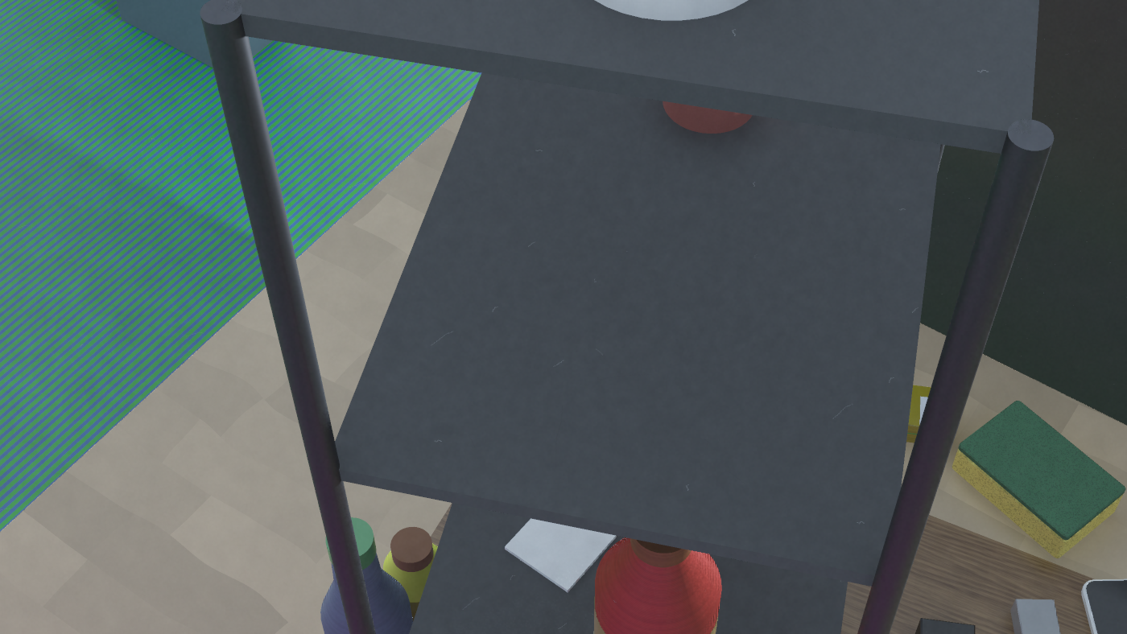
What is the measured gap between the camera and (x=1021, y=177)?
438mm

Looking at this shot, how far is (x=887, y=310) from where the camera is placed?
2.353ft

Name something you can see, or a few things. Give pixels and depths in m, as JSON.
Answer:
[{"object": "tile", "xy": [558, 550], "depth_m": 0.921}]

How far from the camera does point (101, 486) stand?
1263 mm

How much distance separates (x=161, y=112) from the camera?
2503 mm

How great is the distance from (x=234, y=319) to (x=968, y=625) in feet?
2.22

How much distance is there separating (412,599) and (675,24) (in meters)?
0.73

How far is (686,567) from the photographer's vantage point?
73.5 centimetres

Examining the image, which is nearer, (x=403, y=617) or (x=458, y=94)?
(x=403, y=617)

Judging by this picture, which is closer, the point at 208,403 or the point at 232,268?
the point at 208,403

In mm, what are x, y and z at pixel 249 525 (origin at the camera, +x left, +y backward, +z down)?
(252, -1239, 168)

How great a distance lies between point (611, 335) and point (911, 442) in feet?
2.10

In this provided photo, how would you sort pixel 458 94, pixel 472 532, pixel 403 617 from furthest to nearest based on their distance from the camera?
pixel 458 94
pixel 403 617
pixel 472 532

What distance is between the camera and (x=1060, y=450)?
1.24m

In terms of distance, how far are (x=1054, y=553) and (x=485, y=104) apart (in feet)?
2.15

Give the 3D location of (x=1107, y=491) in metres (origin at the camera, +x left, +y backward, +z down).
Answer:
(-0.428, -1.213, 0.137)

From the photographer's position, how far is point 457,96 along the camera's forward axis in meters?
2.52

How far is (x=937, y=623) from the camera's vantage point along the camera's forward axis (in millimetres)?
1149
